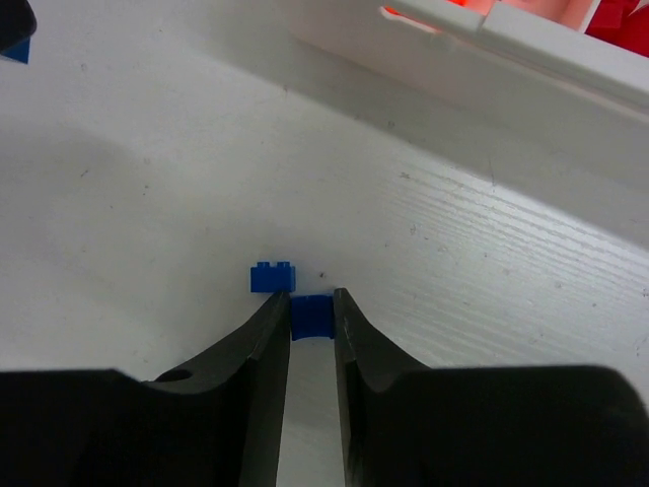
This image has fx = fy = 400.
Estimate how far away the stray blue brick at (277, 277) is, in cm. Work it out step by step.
Actual size ~ 1.7 cm
Edges: (250, 277), (295, 277)
Size in pixels = 295 - 250 = 45 px
Distance = focal length * actual size / size in pixels = 400 * 1.7 / 45 = 15.1 cm
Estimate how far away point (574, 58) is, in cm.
8.3
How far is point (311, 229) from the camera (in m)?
0.155
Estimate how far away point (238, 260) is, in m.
0.159
